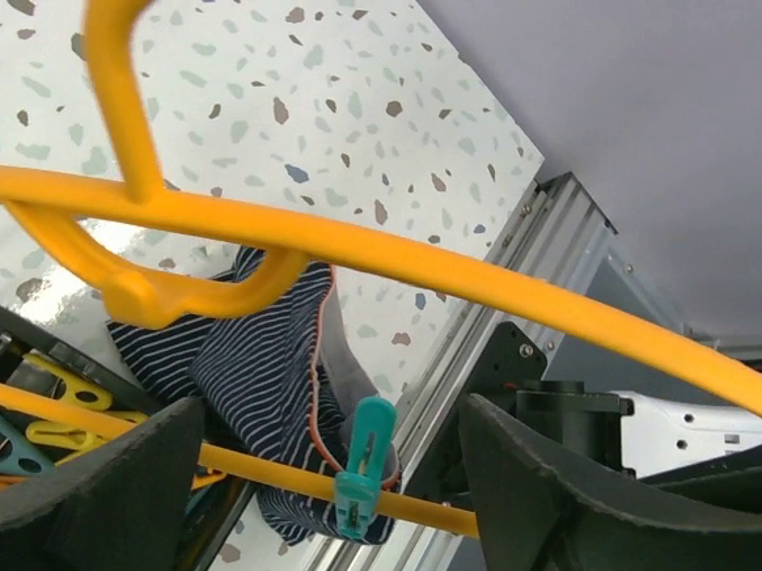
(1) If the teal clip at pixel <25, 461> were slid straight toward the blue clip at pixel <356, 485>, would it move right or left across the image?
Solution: right
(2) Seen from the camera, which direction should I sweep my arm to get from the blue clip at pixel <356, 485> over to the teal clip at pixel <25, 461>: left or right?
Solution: left
